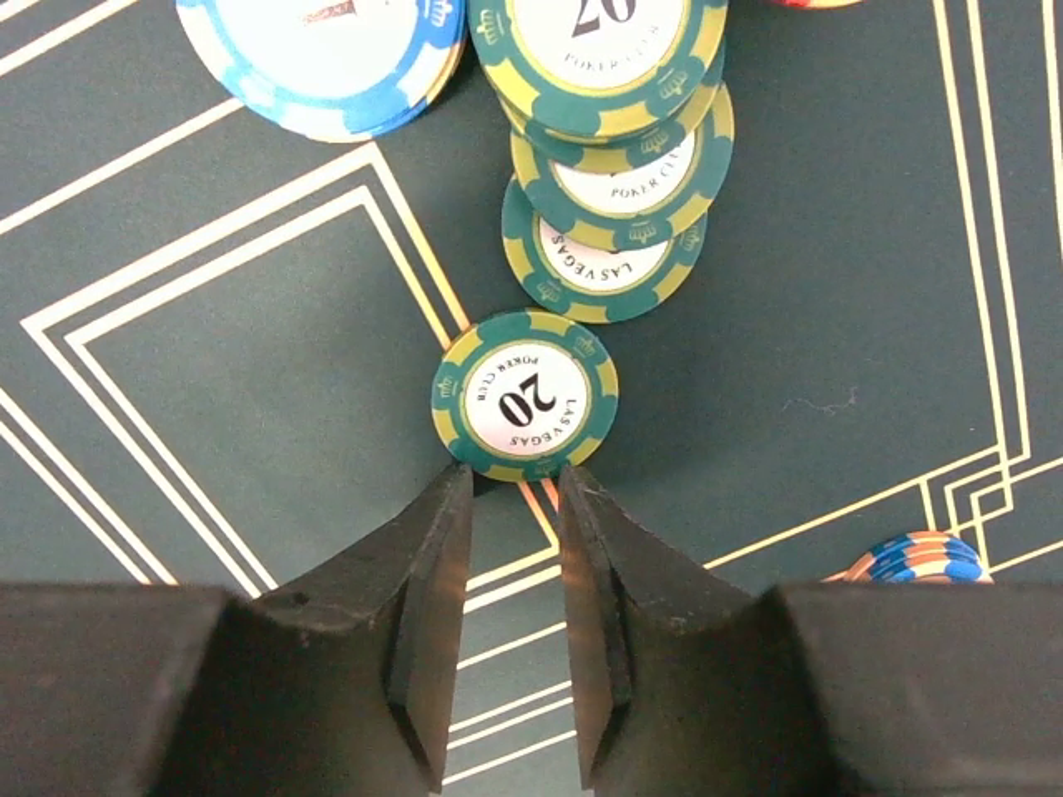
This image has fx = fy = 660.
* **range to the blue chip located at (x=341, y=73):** 95mm
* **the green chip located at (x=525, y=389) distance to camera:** 138mm
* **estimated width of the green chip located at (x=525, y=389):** 39mm
